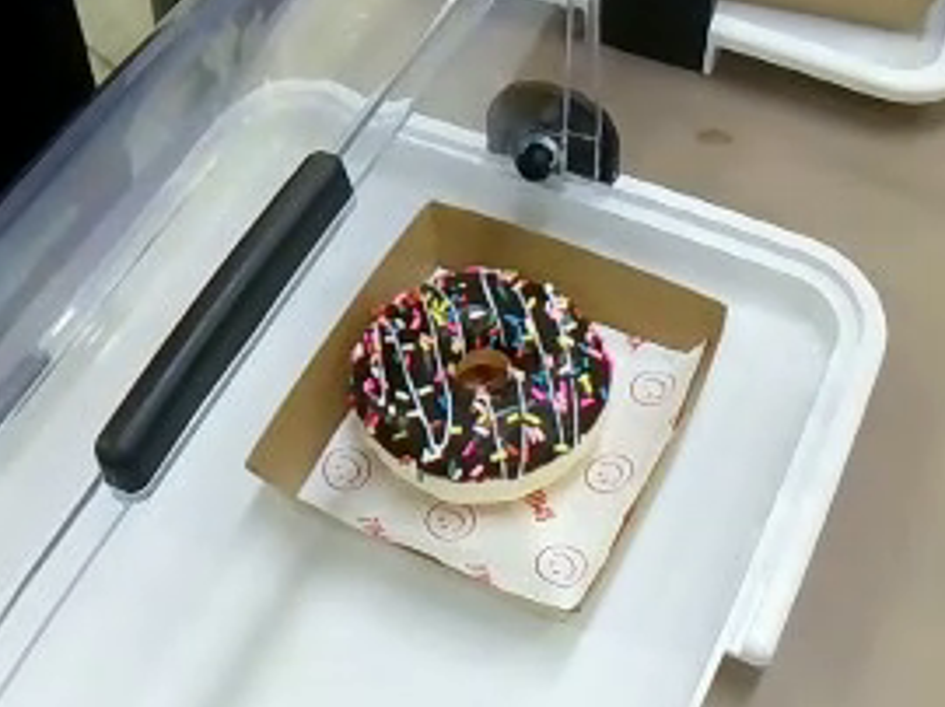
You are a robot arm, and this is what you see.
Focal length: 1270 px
the sprinkled chocolate-iced donut at (477, 376) width across ... 9 centimeters
the sprinkled chocolate-iced donut at (477, 376) distance from lens ... 45 centimeters
